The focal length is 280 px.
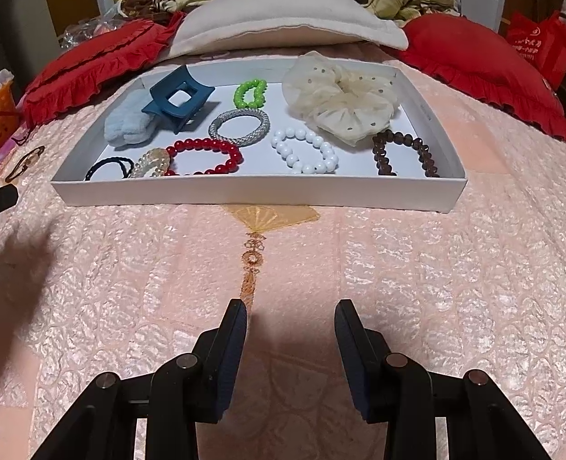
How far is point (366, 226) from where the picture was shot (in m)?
0.179

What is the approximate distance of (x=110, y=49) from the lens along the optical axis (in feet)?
1.052

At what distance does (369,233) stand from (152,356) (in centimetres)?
15.2

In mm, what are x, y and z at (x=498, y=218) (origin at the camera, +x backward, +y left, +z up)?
(-178, -175, 11)

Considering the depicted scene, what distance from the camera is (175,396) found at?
0.061 m

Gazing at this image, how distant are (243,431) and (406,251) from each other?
0.142 meters

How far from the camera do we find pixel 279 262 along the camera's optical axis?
0.543 ft

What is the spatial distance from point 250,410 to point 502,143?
1.176 feet

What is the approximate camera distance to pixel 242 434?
107mm

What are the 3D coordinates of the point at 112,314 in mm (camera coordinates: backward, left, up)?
(-146, 107, -52)

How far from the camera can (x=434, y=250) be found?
16.5 cm

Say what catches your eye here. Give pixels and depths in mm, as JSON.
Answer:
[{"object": "red ruffled cushion", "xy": [89, 69], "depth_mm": 308}]

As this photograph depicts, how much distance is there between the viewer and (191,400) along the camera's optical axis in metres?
0.063

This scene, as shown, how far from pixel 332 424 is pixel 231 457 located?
5.2 centimetres

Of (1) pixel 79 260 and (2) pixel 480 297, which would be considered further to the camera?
(1) pixel 79 260

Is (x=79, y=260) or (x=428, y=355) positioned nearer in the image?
(x=428, y=355)

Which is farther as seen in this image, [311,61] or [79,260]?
[311,61]

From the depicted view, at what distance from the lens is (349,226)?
7.07 inches
